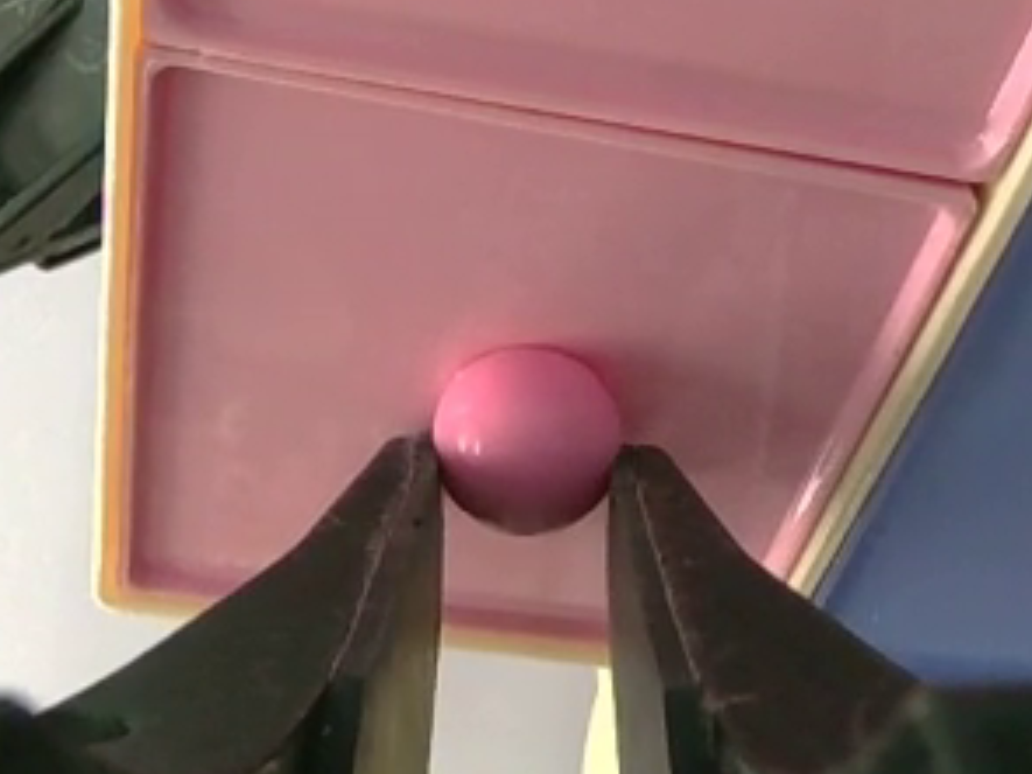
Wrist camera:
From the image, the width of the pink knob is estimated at 1.9 centimetres.
